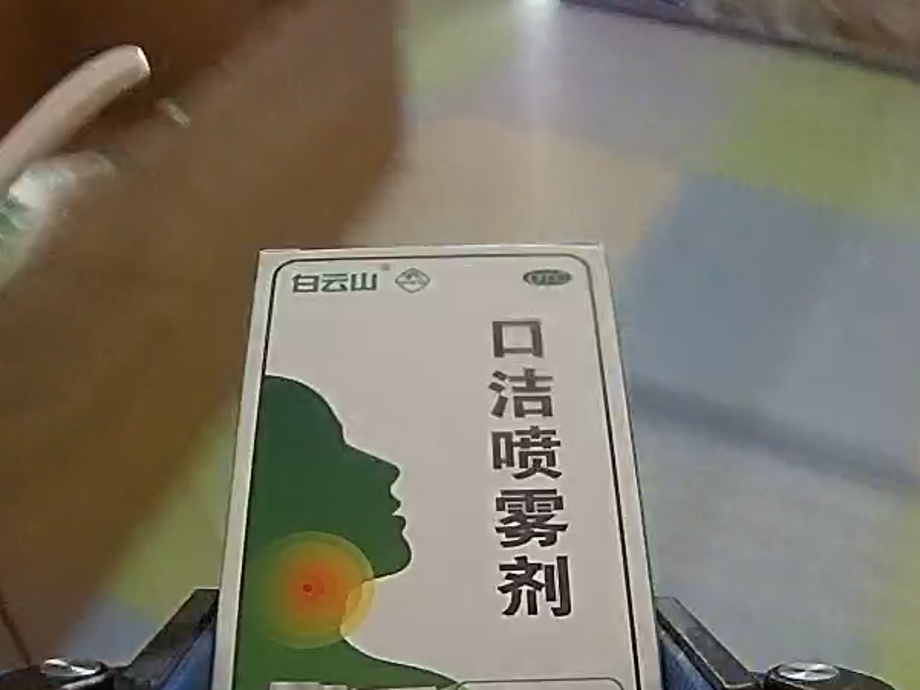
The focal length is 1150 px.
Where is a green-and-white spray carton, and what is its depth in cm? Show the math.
Position in the image: (440, 589)
Endpoints: (220, 584), (650, 598)
Apparent span = √((650 - 220)² + (598 - 584)²) = 430 px
Physical span ≈ 4.9 cm
Distance from the camera = focal length · physical span / apparent span = 1150 · 4.9 / 430 = 13.1 cm
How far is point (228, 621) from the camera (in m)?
0.125
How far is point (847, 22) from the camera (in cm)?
64.9
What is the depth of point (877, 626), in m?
0.353
